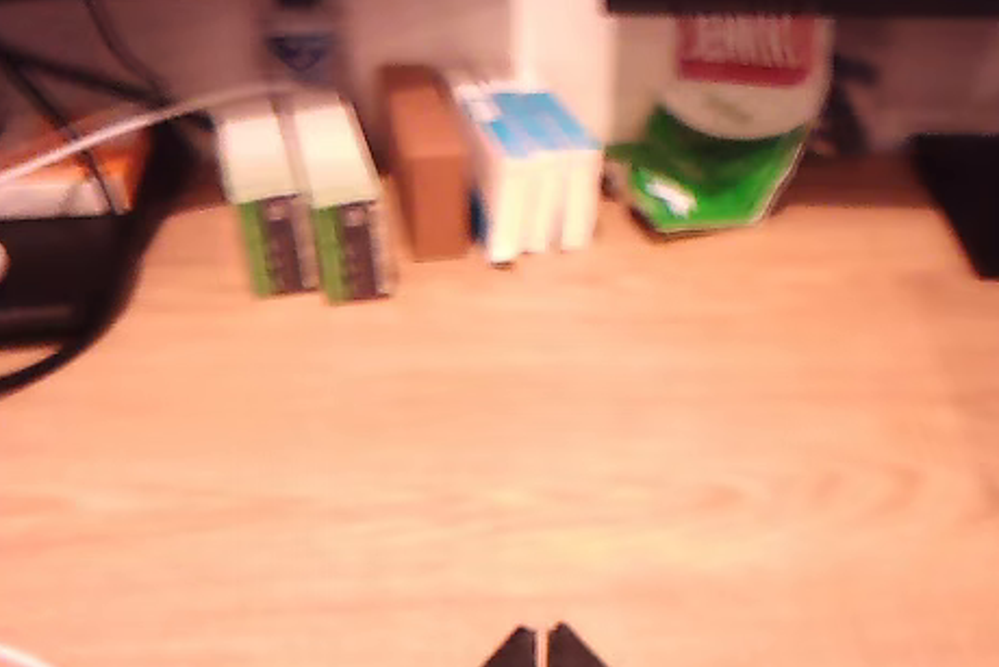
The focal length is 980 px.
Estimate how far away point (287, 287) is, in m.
0.465
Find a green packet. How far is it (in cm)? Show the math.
Pixel: (722, 157)
Edge pixels: (617, 163), (780, 188)
Size in the image = sqrt((780 - 617)^2 + (188 - 163)^2) = 165 px
Actual size: about 8.9 cm
Depth = focal length * actual size / size in the image = 980 * 8.9 / 165 = 52.9 cm
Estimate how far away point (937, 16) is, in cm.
44.2
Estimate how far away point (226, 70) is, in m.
0.552
